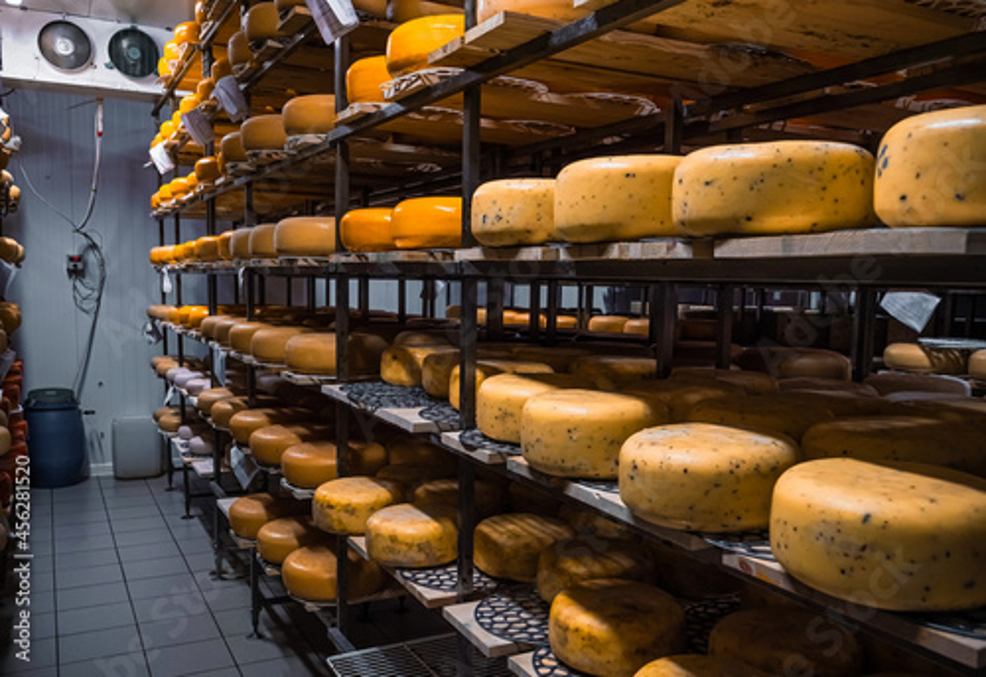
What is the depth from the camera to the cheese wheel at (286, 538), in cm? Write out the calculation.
Edge pixels: (258, 553), (311, 523)
True size across the view ≈ 24.7 cm
Size in the image = sqrt((311 - 258)^2 + (553 - 523)^2) = 61 px
Focal length ≈ 790 px
Distance from the camera = focal length * true size / size in the image = 790 * 24.7 / 61 = 319.9 cm
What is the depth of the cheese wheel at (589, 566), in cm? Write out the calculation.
Edge pixels: (536, 586), (653, 562)
True size across the view ≈ 27.9 cm
Size in the image = sqrt((653 - 536)^2 + (586 - 562)^2) = 119 px
Distance from the camera = focal length * true size / size in the image = 790 * 27.9 / 119 = 185.2 cm
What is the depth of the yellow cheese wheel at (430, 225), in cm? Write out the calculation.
Edge pixels: (390, 222), (462, 222)
True size across the view ≈ 19.9 cm
Size in the image = 462 - 390 = 72 px
Distance from the camera = focal length * true size / size in the image = 790 * 19.9 / 72 = 218.3 cm
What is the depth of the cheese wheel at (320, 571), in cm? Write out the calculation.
Edge pixels: (281, 575), (385, 575)
True size across the view ≈ 38.1 cm
Size in the image = 385 - 281 = 104 px
Distance from the camera = focal length * true size / size in the image = 790 * 38.1 / 104 = 289.4 cm
